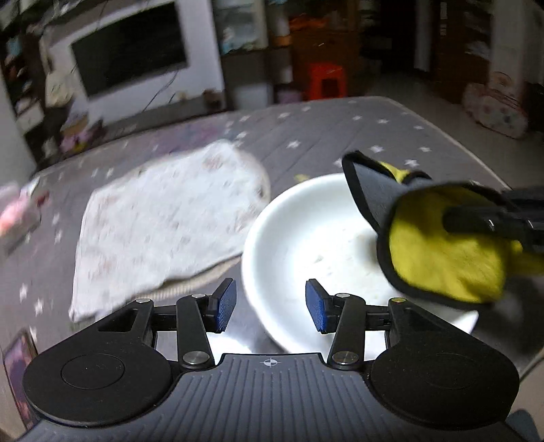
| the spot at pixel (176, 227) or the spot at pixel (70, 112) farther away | The spot at pixel (70, 112). |
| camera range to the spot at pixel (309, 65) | 1.86 m. |
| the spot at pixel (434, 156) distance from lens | 0.39 m. |
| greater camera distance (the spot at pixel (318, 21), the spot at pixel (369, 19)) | The spot at pixel (369, 19). |
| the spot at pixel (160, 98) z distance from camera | 2.01 m. |
